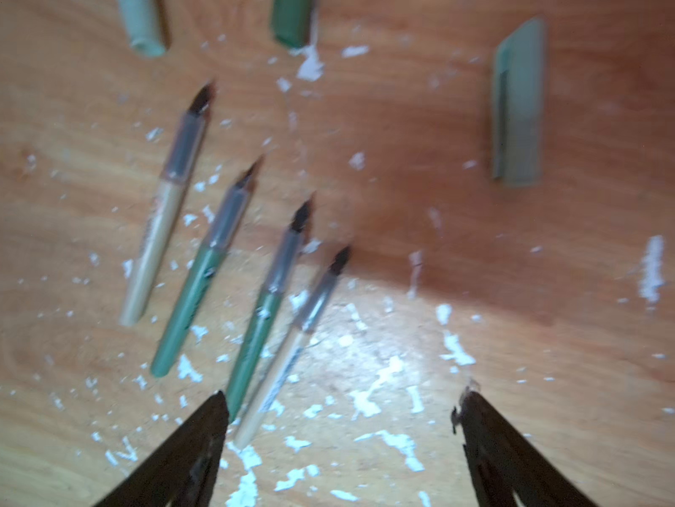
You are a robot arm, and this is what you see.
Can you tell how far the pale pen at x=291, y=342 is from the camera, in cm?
15.1 cm.

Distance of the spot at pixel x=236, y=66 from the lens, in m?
0.130 m from the camera.

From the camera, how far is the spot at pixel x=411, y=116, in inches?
Approximately 4.9 in.

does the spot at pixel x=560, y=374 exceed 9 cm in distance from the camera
yes

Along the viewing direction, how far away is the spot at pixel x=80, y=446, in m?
Its depth is about 0.191 m.

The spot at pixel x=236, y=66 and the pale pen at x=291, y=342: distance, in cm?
approx 12.9 cm

